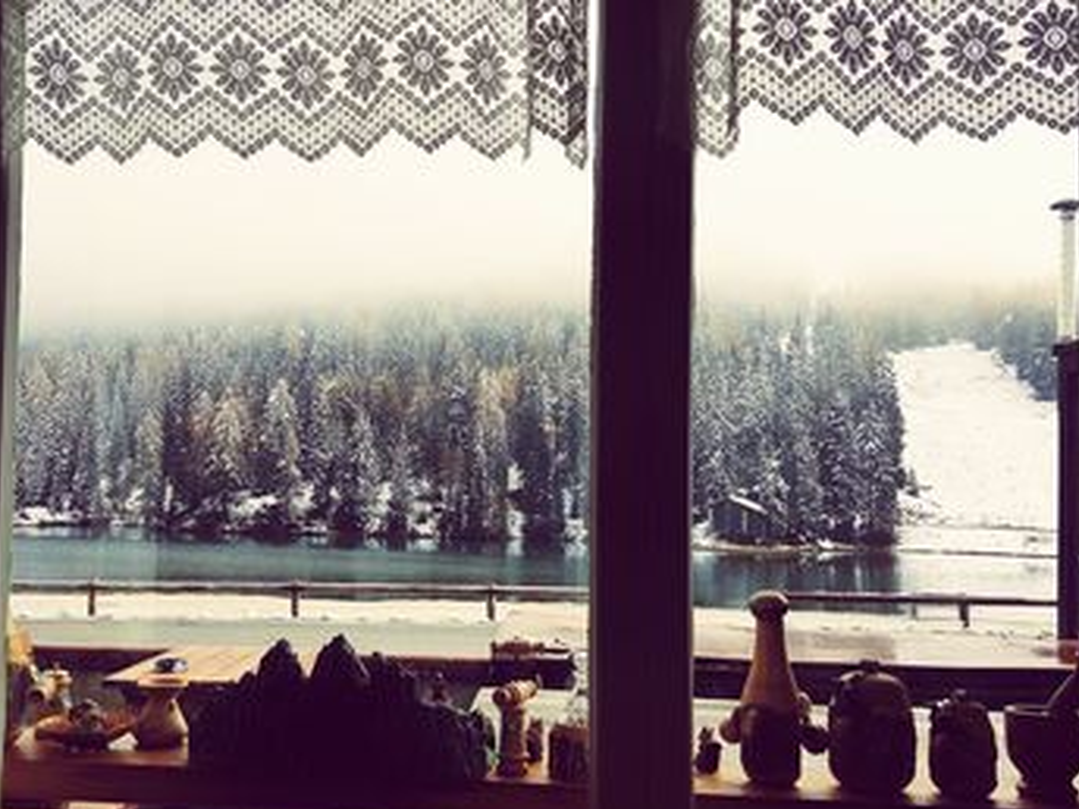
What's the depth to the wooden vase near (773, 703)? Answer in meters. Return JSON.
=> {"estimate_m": 2.009}
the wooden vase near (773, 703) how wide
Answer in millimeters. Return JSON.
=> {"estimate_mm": 97}
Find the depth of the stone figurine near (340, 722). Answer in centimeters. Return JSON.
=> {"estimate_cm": 198.2}
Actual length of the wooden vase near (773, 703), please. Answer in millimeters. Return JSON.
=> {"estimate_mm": 247}
